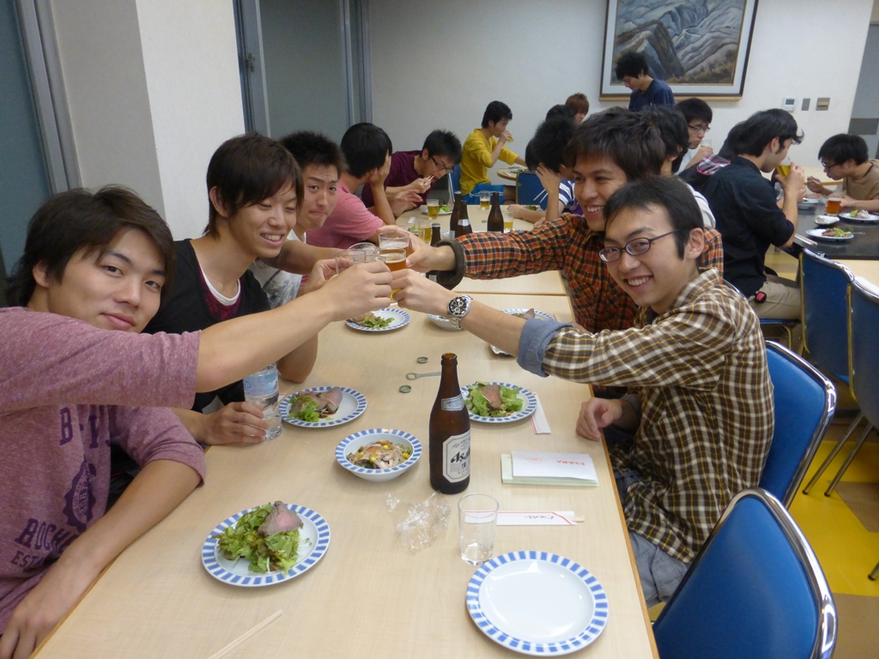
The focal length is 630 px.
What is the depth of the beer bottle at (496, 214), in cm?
294.6
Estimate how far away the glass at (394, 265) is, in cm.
141.0
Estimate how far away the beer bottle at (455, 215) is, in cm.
298.1
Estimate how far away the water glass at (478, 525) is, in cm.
105.6
